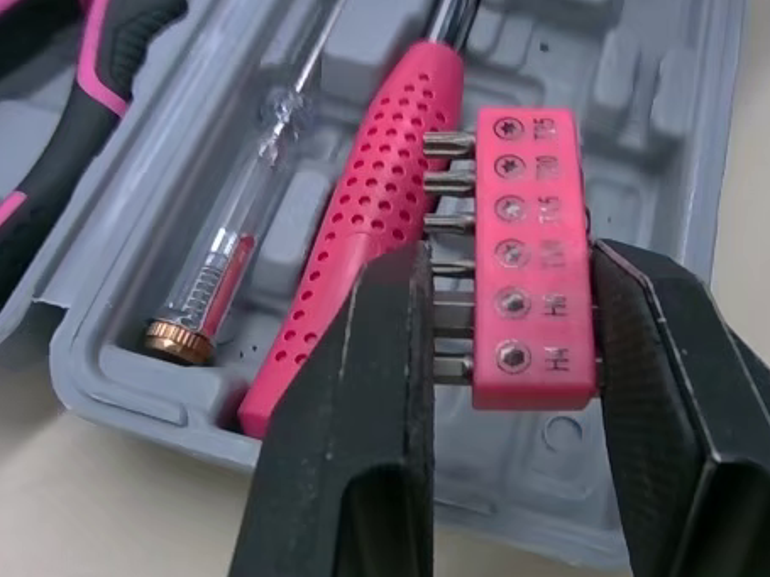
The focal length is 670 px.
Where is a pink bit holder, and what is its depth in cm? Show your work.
Position in the image: (525, 266)
Opposite edges: (474, 258), (588, 258)
Span in pixels = 588 − 474 = 114 px
Actual span ≈ 1.6 cm
Depth = focal length × actual span / span in pixels = 670 × 1.6 / 114 = 9.4 cm
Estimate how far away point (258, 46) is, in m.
0.16
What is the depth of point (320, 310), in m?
0.13
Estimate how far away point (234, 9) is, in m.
0.16
